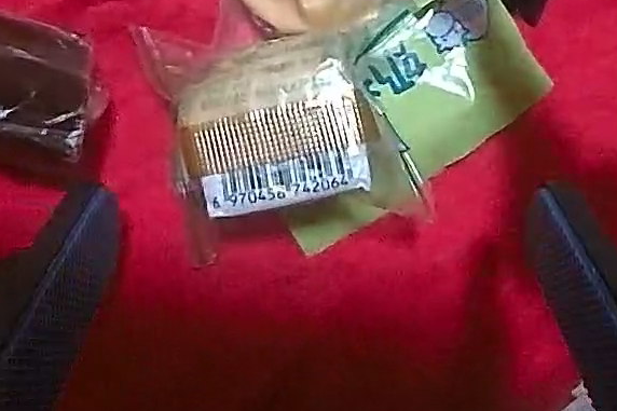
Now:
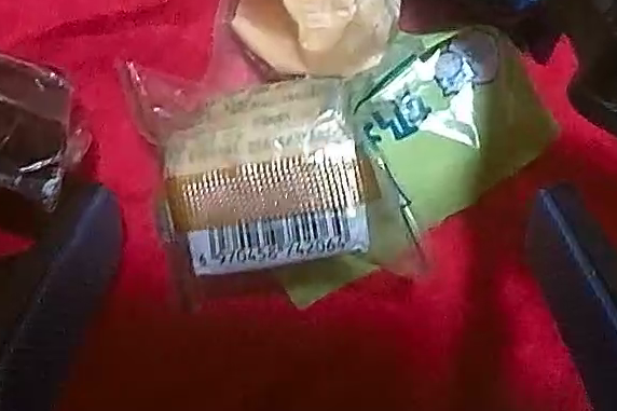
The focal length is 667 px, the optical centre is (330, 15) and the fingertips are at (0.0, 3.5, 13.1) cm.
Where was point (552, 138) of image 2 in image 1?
[544, 92]
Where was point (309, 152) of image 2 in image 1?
[311, 96]
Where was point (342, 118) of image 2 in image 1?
[341, 66]
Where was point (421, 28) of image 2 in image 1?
out of view
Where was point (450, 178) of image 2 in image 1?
[447, 128]
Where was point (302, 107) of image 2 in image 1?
[304, 56]
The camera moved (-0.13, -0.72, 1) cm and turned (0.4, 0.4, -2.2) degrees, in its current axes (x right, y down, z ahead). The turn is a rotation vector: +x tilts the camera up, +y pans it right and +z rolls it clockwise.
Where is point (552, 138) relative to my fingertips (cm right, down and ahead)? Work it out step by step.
In image 1: (544, 92)
Lens distortion: too large to triangulate
Depth ≈ 15.7 cm
Right of the camera ≈ 5.5 cm
Down from the camera ≈ 3.1 cm
From the fingertips = (right, down, depth) - fingertips = (5.5, 3.1, 15.7) - (0.0, 3.5, 13.1) = (5.5, -0.4, 2.6) cm
Would closing now pinch that exact spot? no
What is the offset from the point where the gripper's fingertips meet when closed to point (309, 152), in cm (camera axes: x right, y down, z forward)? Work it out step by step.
In image 1: (311, 96)
Lens distortion: small
Corrected for the turn = (311, 96) rotated by (-0.4, -0.4, 2.2) degrees = (303, 100)
Disparity in y = 100 - 152 = -52 px
Pixels from centre = 100 - 15 = 85 px
Depth = (focal length × move down - pixels from centre × move ahead) / disparity = (667 × (-0.72) - 85 × 1) / (-52) = (-480.24 - 85) / (-52) = -565.24 / (-52) = 10.9 cm
Right of the camera = (x - centre x) × depth / focal length = (309 - 330) × 10.9 / 667 = -0.3 cm
Down from the camera = (y - centre y) × depth / focal length = (152 - 15) × 10.9 / 667 = 2.2 cm
From the fingertips = (right, down, depth) - fingertips = (-0.3, 2.2, 10.9) - (0.0, 3.5, 13.1) = (-0.3, -1.3, -2.2) cm
Would closing now pinch that exact spot? maybe
